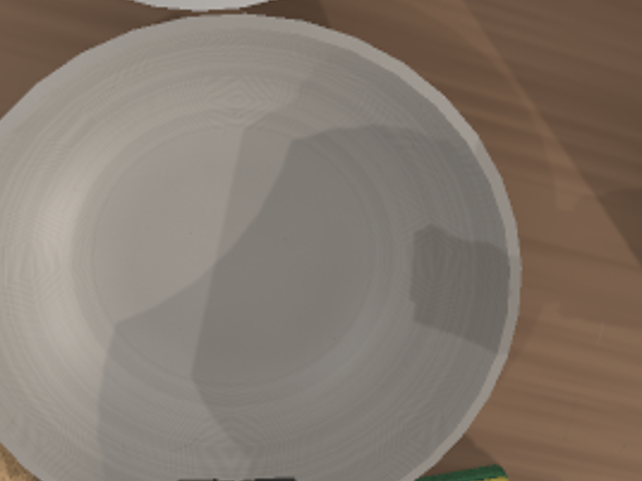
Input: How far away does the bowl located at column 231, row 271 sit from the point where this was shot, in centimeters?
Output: 25.4 cm
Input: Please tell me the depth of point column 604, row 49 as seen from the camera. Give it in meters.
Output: 0.248 m
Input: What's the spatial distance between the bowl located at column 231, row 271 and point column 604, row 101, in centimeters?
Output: 11.6 cm
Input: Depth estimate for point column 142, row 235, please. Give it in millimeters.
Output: 247 mm
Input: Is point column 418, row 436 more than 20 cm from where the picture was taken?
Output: Yes
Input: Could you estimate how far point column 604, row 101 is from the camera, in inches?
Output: 10.0 in
